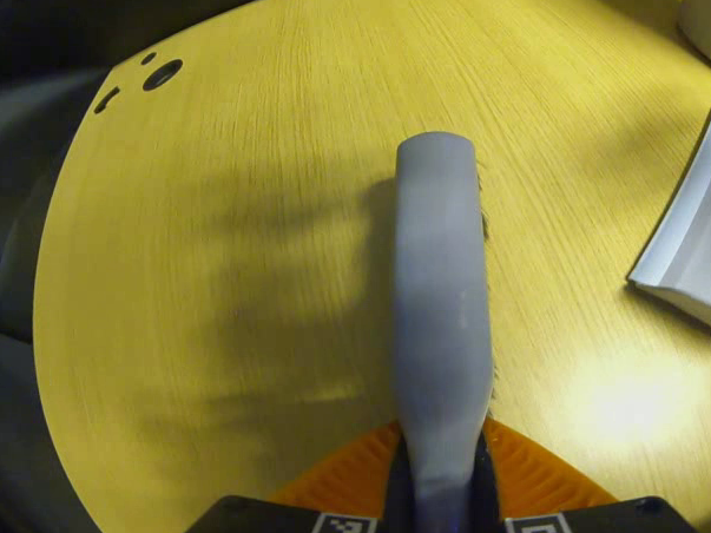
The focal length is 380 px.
How far off is the point at (688,25) from whoever took this picture?
A: 170 mm
B: 82 mm
A
How far off is the point at (377,341) from whoever took this picture?
A: 178 mm
B: 1417 mm
C: 355 mm
D: 709 mm
A
How far off is the point at (205,159) from whoever took this picture?
A: 450 mm
B: 142 mm
C: 253 mm
D: 800 mm
C
How far off is the point at (198,293) from whoever took this picture?
A: 2159 mm
B: 215 mm
C: 1001 mm
D: 464 mm
B
How far off is the point at (257,254) from whoever took this picture?
A: 212 mm
B: 105 mm
C: 26 mm
D: 52 mm
A
How far off is the point at (362,340) from whoever took this picture?
A: 357 mm
B: 90 mm
C: 179 mm
C
Please report the distance between the lens and the point at (521,377).
A: 156 mm
B: 105 mm
A
Kindly provide the distance between the point at (362,340) and the point at (688,25).
A: 410 mm
B: 105 mm
C: 208 mm
A
